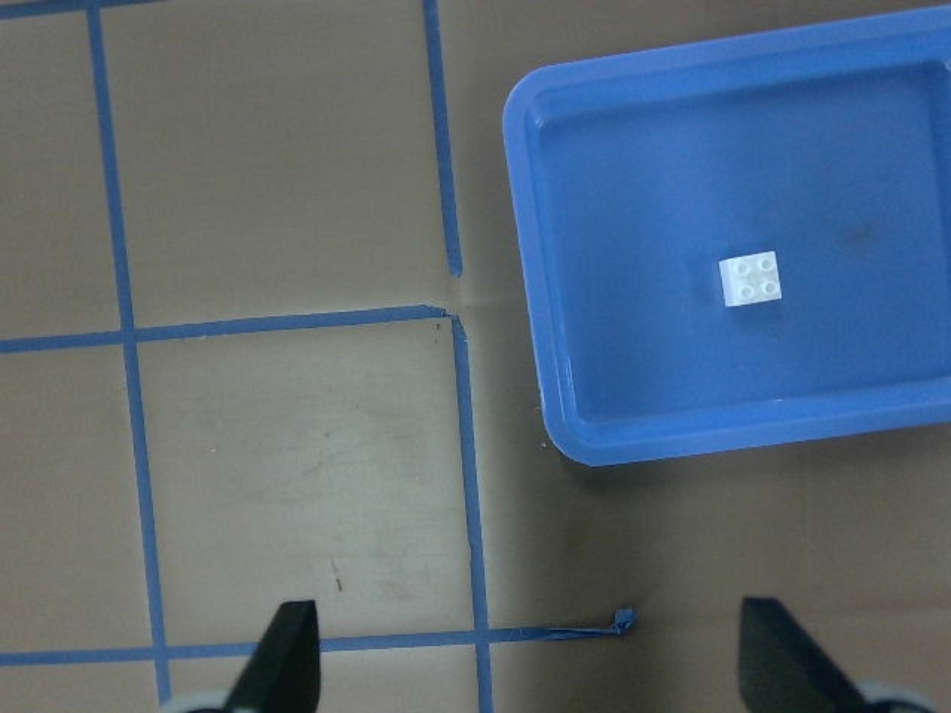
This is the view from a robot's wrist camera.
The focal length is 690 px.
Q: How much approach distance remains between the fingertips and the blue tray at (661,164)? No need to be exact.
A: ~13 in
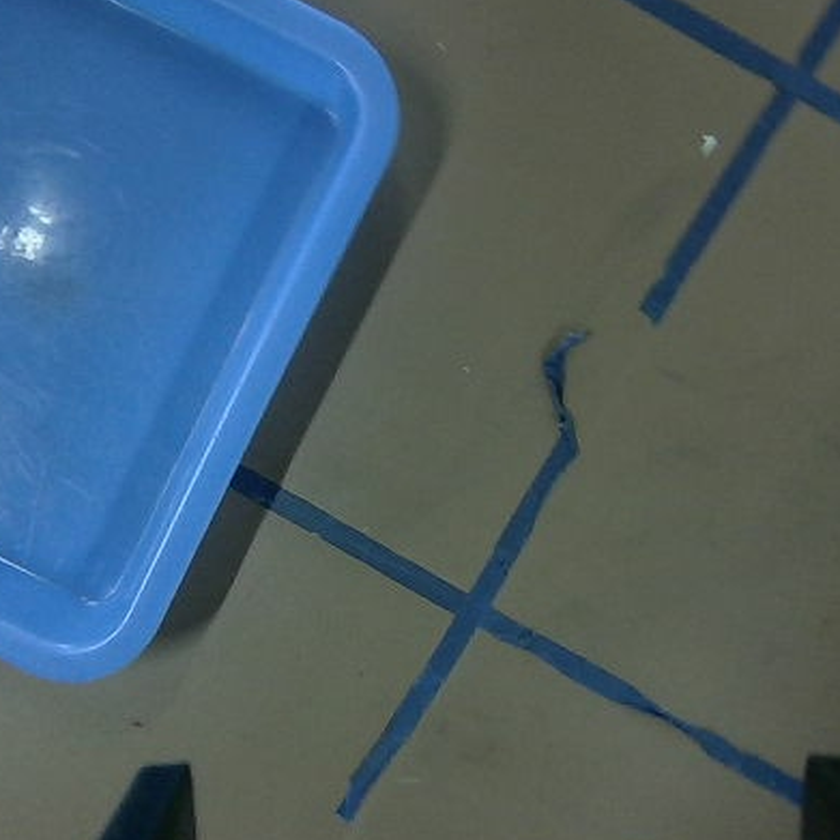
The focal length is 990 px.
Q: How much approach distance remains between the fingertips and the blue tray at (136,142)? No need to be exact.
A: ~9 in
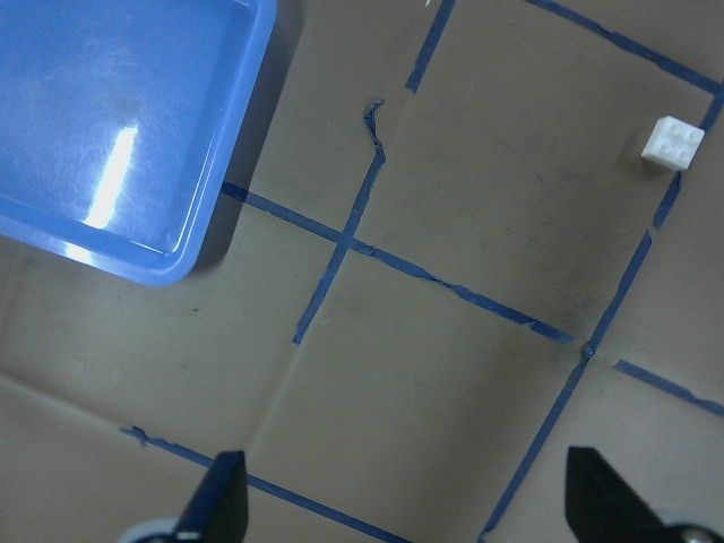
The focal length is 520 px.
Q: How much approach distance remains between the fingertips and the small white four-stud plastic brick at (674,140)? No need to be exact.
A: ~11 in
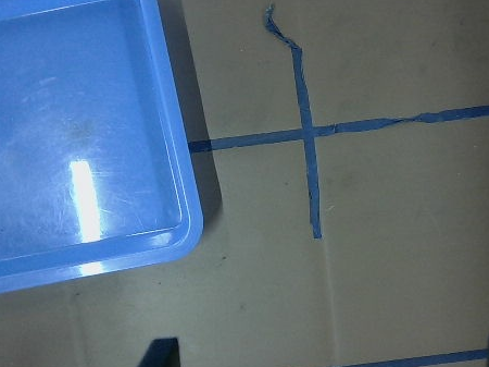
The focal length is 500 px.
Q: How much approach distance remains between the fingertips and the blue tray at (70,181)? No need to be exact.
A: ~12 in
